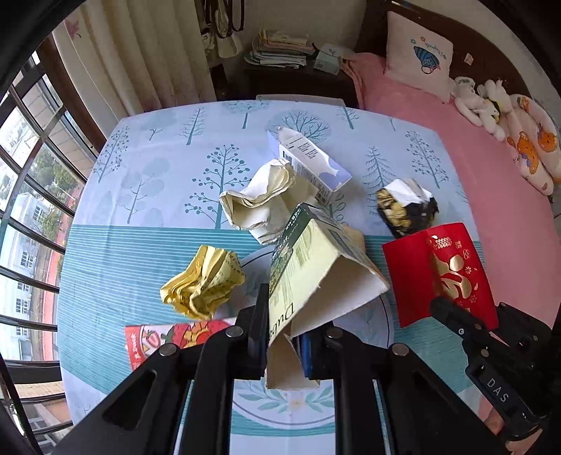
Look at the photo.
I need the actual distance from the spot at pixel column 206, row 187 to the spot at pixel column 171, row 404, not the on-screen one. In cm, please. Approx. 24.1cm
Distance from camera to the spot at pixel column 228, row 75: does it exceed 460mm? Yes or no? Yes
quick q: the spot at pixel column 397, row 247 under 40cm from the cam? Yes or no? Yes
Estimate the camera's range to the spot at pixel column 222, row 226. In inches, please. Approx. 9.2in
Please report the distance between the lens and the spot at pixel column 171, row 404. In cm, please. Approx. 4.6cm
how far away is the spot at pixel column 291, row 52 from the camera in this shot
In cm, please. Approx. 65.0cm
